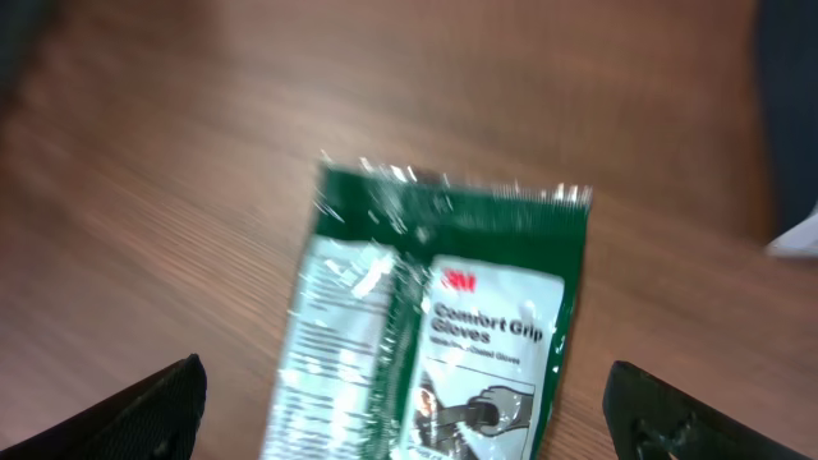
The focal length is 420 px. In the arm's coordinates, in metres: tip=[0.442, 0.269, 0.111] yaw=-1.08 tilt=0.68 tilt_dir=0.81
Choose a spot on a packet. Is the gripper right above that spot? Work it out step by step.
Packet: at (436, 295)
Where the gripper would land: (459, 349)
Offset right in the image ≈ -0.011 m
Offset up in the image ≈ 0.024 m
Image right, in the arm's axes = (cos(yaw), sin(yaw)) = (cos(-1.08), sin(-1.08)) = (0.471, -0.882)
Image up, in the arm's axes = (-sin(yaw), cos(yaw)) = (0.882, 0.471)
Move = offset right · image right + offset up · image up = -0.011 · (0.471, -0.882) + 0.024 · (0.882, 0.471) = (0.016, 0.021) m
New position = tip + move = (0.442, 0.269) + (0.016, 0.021) = (0.458, 0.290) m
Distance to move = √(0.016² + 0.021²) = 0.026 m
Lined up (within 0.02 m)? 0.026 ≥ 0.02, so no
